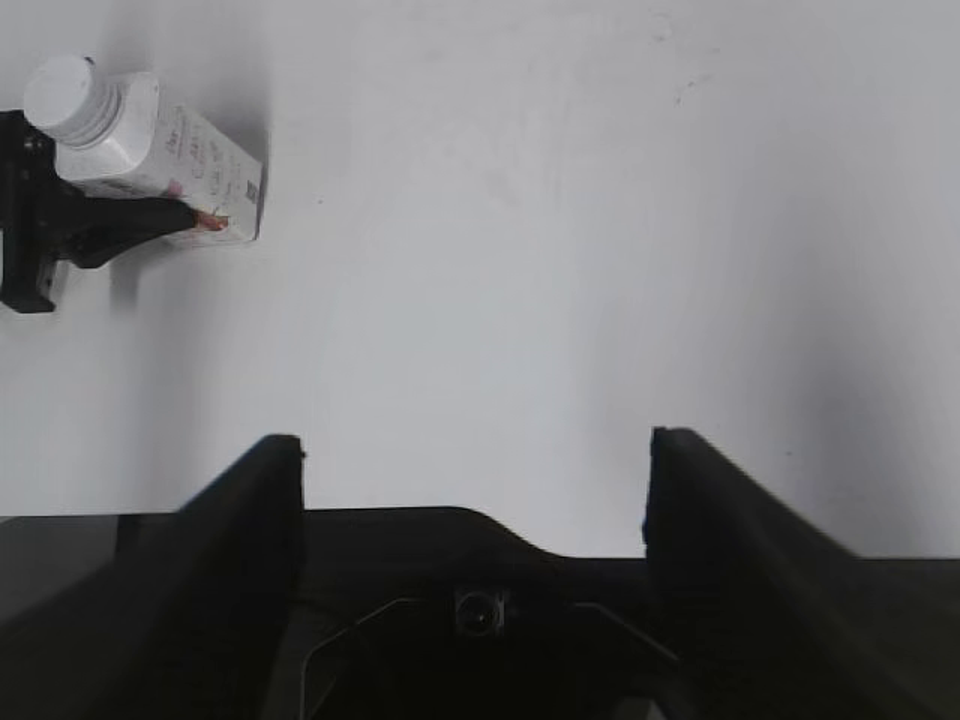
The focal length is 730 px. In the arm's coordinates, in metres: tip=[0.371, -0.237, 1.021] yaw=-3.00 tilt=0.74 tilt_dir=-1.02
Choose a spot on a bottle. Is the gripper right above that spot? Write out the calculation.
Bottle: at (180, 150)
Spot straight below the gripper: (641, 501)
Offset right in the image ≈ -0.208 m
Offset up in the image ≈ 0.173 m
Image right, in the arm's axes = (cos(yaw), sin(yaw)) = (cos(-3.00), sin(-3.00)) = (-0.990, -0.141)
Image up, in the arm's axes = (-sin(yaw), cos(yaw)) = (0.141, -0.990)
Move = offset right * image right + offset up * image up = -0.208 * (-0.990, -0.141) + 0.173 * (0.141, -0.990) = (0.230, -0.142) m
New position = tip + move = (0.371, -0.237) + (0.230, -0.142) = (0.601, -0.379) m
Length of the move = sqrt(0.230^2 + (-0.142)^2) = 0.270 m
Lined up (within 0.02 m)? 0.270 >= 0.02, so no
